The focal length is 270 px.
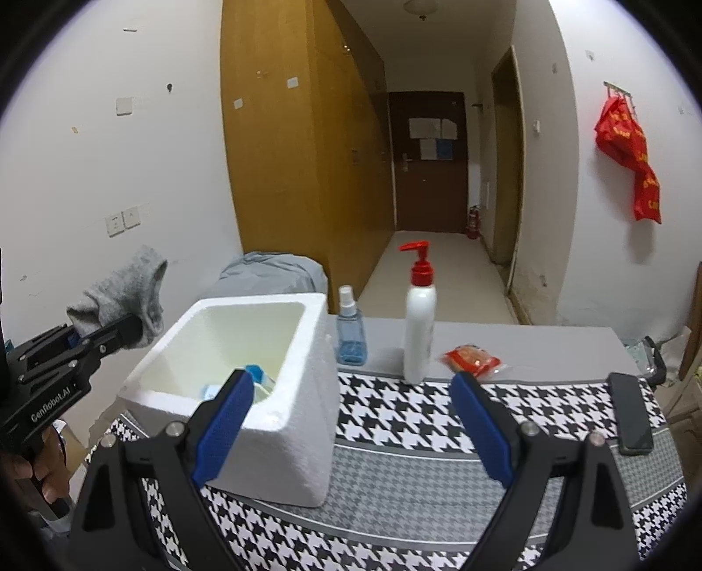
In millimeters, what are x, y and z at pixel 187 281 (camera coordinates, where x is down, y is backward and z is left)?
(-89, -1184, 838)

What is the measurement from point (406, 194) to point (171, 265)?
10.508 feet

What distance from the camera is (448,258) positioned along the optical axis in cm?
276.9

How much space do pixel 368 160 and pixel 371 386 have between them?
2.266 meters

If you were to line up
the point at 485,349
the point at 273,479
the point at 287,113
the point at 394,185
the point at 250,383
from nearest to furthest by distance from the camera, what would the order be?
the point at 250,383 < the point at 273,479 < the point at 485,349 < the point at 287,113 < the point at 394,185

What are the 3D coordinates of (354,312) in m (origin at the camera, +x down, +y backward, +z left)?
(0.019, -0.386, -0.004)

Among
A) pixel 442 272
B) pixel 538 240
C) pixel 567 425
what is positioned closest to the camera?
pixel 567 425

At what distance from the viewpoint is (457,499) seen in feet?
0.680

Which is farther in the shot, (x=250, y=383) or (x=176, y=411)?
(x=176, y=411)

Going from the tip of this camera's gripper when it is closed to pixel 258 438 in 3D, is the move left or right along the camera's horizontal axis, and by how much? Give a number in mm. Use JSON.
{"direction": "left", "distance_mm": 59}

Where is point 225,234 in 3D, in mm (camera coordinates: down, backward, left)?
(-379, -1438, 746)

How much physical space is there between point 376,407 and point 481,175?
11.613ft

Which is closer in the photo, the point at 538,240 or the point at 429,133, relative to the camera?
the point at 538,240

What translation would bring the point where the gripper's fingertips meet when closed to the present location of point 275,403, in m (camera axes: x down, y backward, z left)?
(0.031, -0.030, 0.050)

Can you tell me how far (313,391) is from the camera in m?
0.210

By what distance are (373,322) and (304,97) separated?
1210 millimetres

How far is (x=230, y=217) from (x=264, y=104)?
698mm

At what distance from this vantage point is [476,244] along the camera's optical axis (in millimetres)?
3119

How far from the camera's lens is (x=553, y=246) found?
1137mm

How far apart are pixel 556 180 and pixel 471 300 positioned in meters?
1.167

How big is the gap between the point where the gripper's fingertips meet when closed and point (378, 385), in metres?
0.263

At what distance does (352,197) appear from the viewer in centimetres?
184.0

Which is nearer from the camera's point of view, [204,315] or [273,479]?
[273,479]

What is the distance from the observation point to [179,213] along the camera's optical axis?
3.538ft

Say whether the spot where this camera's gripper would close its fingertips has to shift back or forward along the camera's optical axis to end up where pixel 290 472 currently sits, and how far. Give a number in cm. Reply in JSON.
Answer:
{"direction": "forward", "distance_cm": 3.3}

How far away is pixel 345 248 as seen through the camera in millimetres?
1757

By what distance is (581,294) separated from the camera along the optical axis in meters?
1.007
